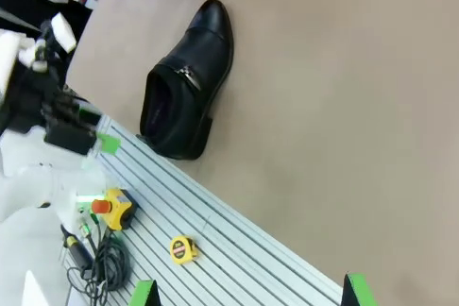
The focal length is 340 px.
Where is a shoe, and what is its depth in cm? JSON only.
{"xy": [184, 80], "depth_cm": 46.6}
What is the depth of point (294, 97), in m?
0.448
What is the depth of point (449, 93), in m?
0.332
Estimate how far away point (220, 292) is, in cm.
66.4
